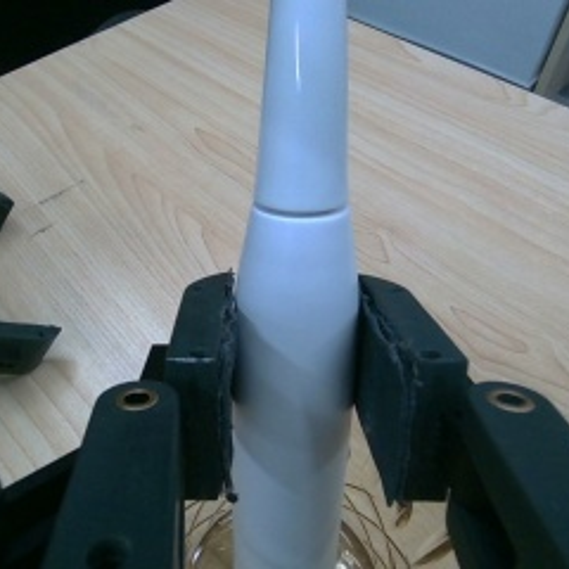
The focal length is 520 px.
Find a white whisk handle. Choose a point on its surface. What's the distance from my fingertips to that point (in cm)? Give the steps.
Where the fingertips would meet: pixel (288, 323), depth ≈ 11.2 cm
White whisk handle: pixel (297, 295), depth ≈ 8.7 cm
Ahead = object depth - fingertip depth = 8.7 - 11.2 = -2.5 cm
Right of the fingertips ≈ 0.0 cm
Down from the fingertips ≈ -0.7 cm
Total distance = √(ahead² + right² + down²) = √((-2.5)² + 0.0² + (-0.7)²) = 2.6 cm
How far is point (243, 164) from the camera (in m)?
0.305
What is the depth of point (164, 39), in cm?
40.2
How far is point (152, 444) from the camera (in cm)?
6.2
